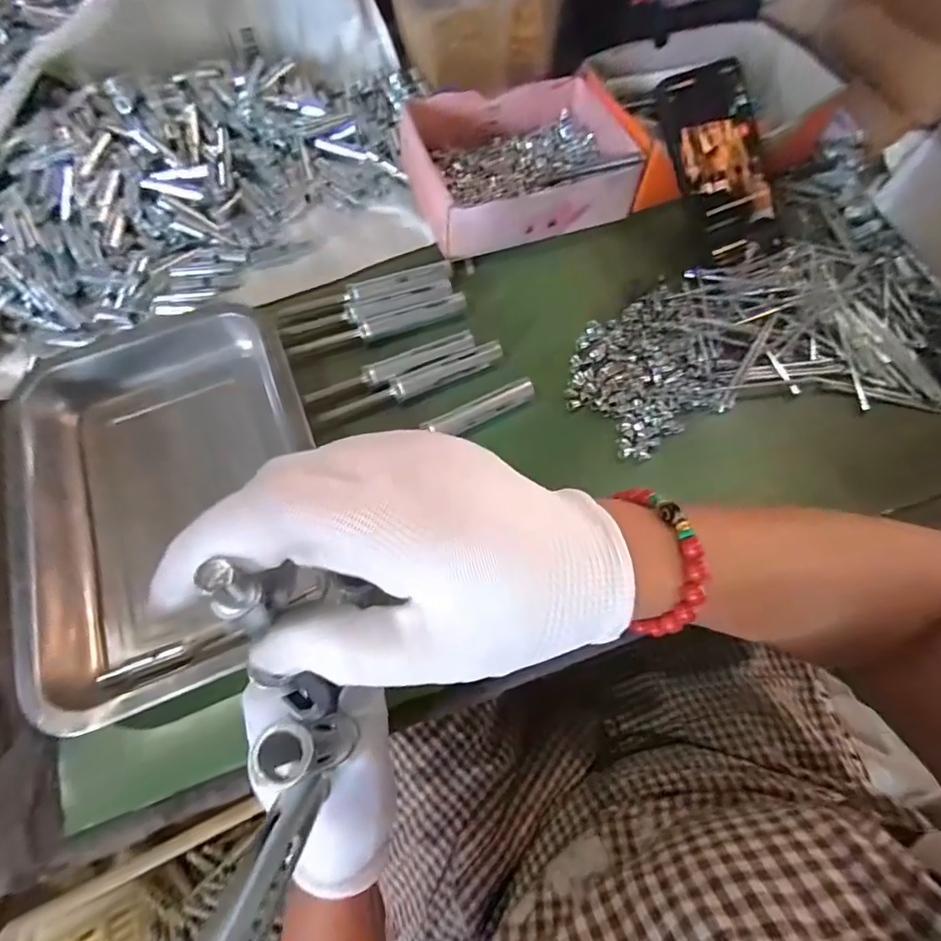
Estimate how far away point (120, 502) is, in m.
0.33
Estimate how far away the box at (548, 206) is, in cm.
44.7
